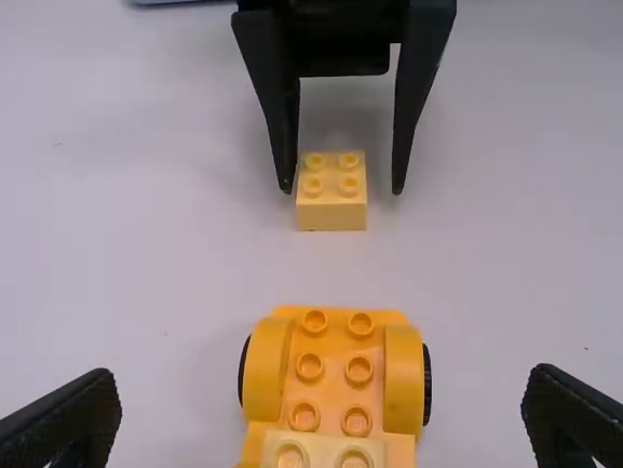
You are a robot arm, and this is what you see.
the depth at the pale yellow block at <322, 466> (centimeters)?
10.6

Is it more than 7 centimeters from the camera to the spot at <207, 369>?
Yes.

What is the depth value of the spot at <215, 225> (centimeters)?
21.2

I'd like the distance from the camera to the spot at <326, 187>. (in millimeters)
196

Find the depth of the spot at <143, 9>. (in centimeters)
38.2

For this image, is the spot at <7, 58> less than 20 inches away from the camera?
Yes.

